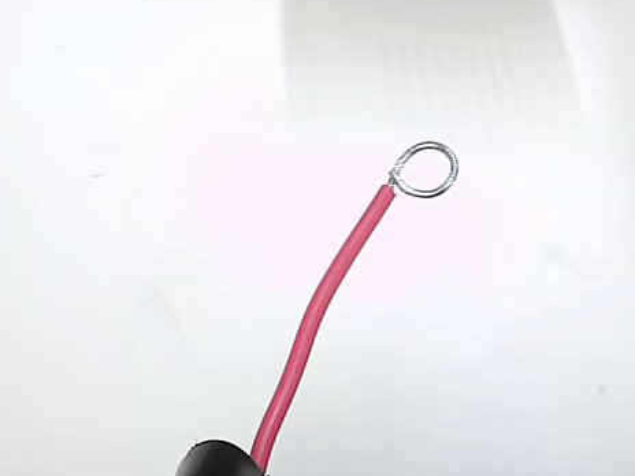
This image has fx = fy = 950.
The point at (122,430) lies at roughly 9.3 inches from the camera.
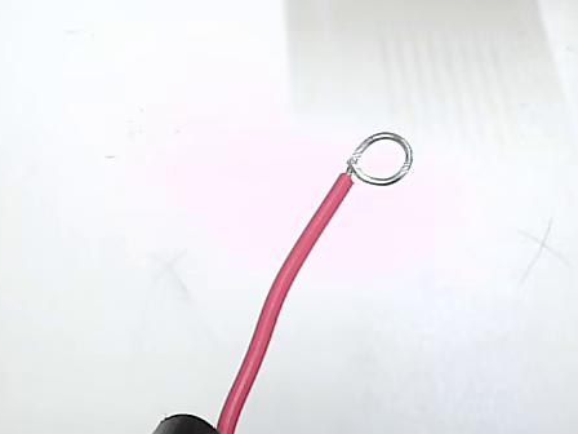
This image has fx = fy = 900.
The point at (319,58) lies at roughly 11.3 inches from the camera.
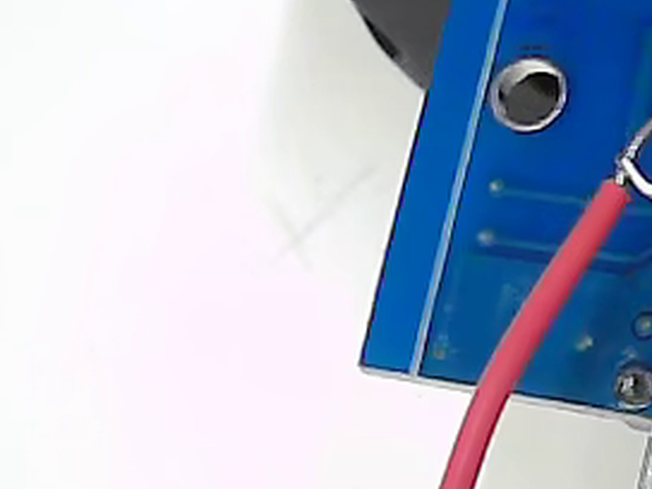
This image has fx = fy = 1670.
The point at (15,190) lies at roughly 12.0 inches from the camera.
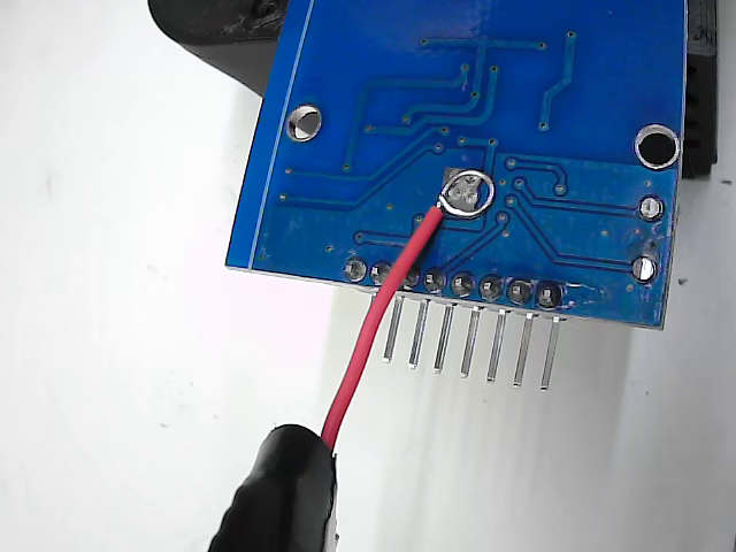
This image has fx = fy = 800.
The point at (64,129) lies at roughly 12.1 inches from the camera.
